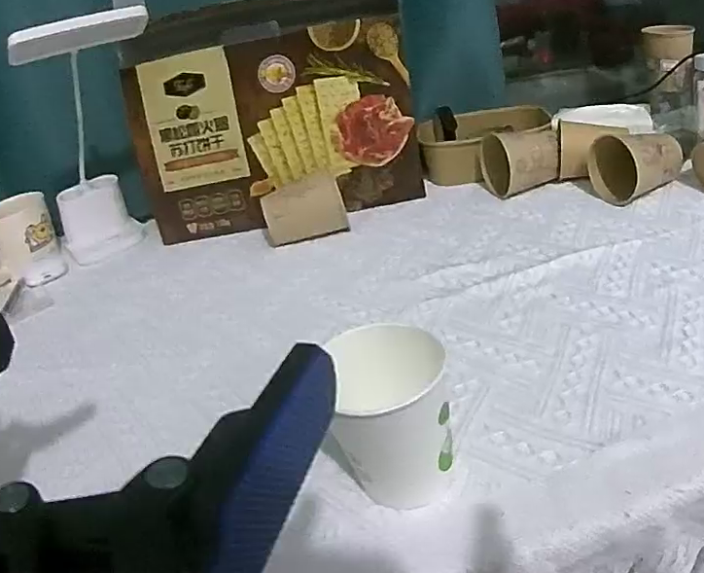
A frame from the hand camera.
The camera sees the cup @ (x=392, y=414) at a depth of 26.9 cm.
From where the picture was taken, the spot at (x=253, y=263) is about 62.5 cm away.
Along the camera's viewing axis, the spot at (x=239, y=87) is 62.4 cm out.
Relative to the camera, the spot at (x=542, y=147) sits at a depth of 61.2 cm.
